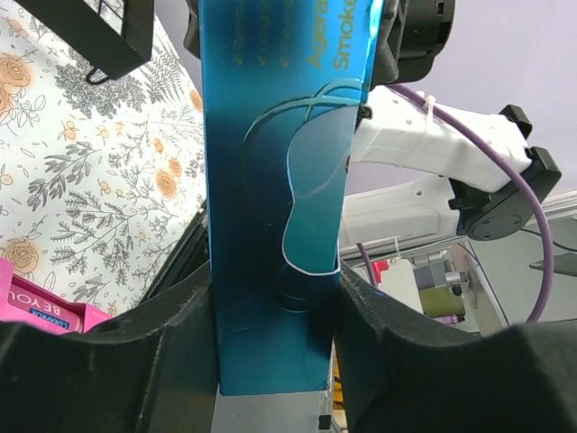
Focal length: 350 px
Point (305, 32) and point (67, 254): which of them is farther from the lens? Tell me briefly. From the camera's viewpoint, the farther of point (305, 32) and point (67, 254) is point (67, 254).
I'd like the distance from the camera to point (117, 330). Tell me briefly. From where the picture was taken, point (117, 330) is about 6.9 centimetres away.
Which one is closer up, point (453, 186) or point (446, 155)? Tell me briefly. Comparing point (453, 186) with point (446, 155), the nearer to the camera is point (446, 155).
I need to know which of point (58, 157) and point (491, 59) is farther from the camera. Tell me briefly. Of the two, point (58, 157) and point (491, 59), the farther is point (491, 59).
What distance is there between point (491, 59) and point (305, 32)? Tell me briefly. Point (305, 32) lies at a distance from point (491, 59) of about 63.5 centimetres.
